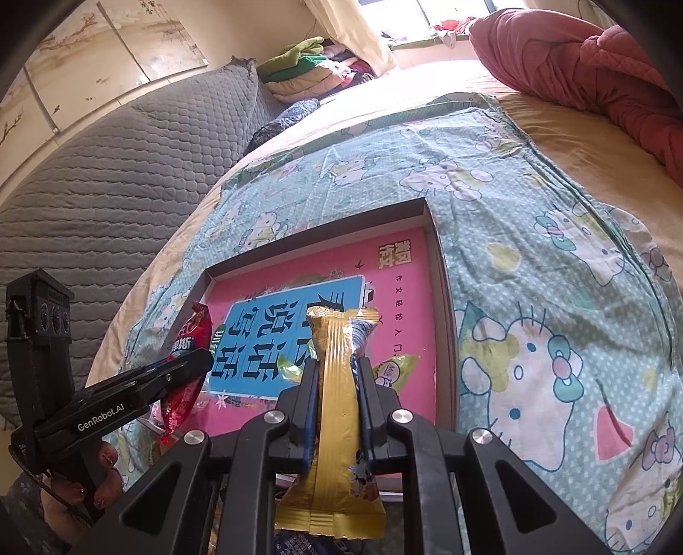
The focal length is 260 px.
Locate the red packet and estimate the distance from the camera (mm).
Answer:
(190, 337), 174 mm

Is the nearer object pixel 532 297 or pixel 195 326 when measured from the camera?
pixel 532 297

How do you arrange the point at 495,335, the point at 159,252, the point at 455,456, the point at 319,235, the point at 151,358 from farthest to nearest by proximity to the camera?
the point at 159,252
the point at 151,358
the point at 319,235
the point at 495,335
the point at 455,456

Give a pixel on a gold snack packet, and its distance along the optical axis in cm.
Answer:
(340, 384), 10.2 cm

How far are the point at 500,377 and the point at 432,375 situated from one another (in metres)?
0.043

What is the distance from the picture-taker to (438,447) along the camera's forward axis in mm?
62

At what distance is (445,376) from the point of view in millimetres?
126

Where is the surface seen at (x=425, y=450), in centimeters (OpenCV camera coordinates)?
(2.4, 4.2, 6.2)

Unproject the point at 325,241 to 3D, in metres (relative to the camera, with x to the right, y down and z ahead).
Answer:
(-0.014, -0.060, 0.270)

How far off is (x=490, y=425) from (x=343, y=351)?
90 mm

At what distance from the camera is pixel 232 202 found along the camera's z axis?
1.869 feet

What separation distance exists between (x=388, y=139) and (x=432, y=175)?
0.186 meters

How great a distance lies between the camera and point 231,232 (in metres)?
0.448

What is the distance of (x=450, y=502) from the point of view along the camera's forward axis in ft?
0.140

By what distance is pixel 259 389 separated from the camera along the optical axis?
0.197 metres

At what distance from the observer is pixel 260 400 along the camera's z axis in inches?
7.43

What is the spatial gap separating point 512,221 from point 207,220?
0.610 meters

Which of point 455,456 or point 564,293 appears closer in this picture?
point 455,456

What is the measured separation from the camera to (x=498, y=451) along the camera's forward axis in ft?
0.182

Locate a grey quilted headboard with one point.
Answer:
(107,192)
